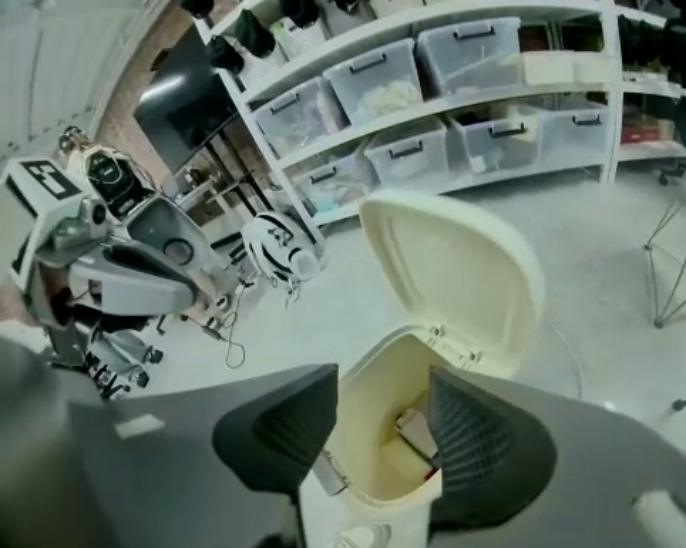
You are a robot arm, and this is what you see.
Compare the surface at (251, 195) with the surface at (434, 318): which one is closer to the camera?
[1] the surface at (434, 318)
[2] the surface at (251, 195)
1
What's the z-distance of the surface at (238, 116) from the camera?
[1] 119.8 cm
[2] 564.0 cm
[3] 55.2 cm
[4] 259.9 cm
1
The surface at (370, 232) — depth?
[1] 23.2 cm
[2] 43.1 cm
1
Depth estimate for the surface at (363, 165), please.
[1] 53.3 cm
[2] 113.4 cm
2
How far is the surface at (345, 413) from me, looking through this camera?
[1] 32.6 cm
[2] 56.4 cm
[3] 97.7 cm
1
